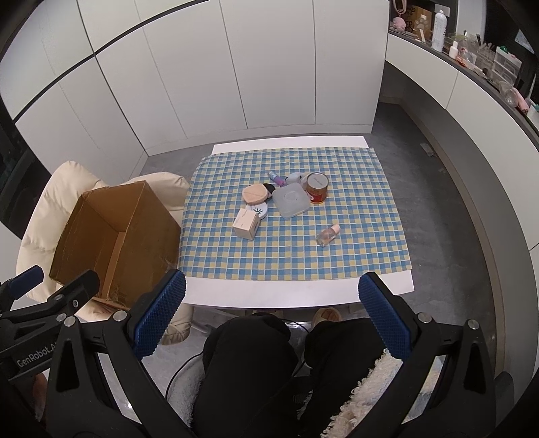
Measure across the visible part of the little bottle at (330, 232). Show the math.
Physical span ~ 6.7 cm
Edge pixels: (318, 244), (339, 225)
Span in the image = sqrt((339 - 318)**2 + (244 - 225)**2) = 28 px
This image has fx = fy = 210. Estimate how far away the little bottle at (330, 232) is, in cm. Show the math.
Depth = focal length * physical span / span in the image = 210 * 6.7 / 28 = 50.2 cm
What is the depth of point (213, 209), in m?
0.566
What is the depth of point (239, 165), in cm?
64.7
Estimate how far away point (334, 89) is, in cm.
108.9
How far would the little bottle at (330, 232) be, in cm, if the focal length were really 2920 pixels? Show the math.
Depth = focal length * physical span / span in the image = 2920 * 6.7 / 28 = 698.7 cm
